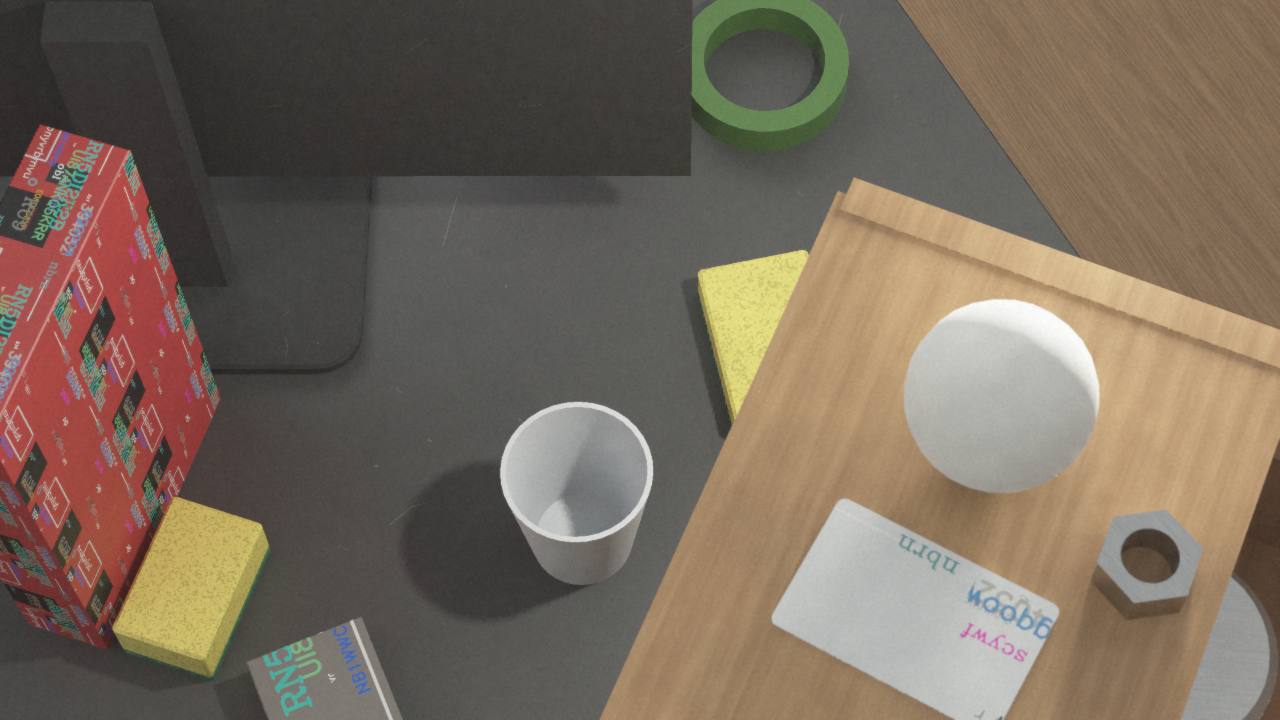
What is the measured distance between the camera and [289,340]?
1.573m

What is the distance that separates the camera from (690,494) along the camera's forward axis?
1.537m

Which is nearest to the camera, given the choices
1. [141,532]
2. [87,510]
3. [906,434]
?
[906,434]

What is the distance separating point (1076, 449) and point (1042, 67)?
170.3cm

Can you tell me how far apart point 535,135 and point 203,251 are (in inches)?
8.66

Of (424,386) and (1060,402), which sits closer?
(1060,402)

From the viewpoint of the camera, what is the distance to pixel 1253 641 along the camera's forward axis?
975 mm

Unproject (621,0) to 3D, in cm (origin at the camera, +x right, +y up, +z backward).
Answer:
(-1.0, 18.6, -135.8)

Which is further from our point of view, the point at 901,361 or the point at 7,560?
the point at 7,560

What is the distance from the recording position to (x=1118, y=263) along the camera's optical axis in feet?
8.038

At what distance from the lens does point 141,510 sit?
1.484 meters

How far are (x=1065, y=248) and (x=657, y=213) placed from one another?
0.251m

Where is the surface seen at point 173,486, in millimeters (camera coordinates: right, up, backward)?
(-272, -74, -1528)

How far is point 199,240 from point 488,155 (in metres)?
0.182

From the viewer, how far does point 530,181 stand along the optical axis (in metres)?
1.631

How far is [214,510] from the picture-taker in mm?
1496

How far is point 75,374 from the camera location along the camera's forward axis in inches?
52.08
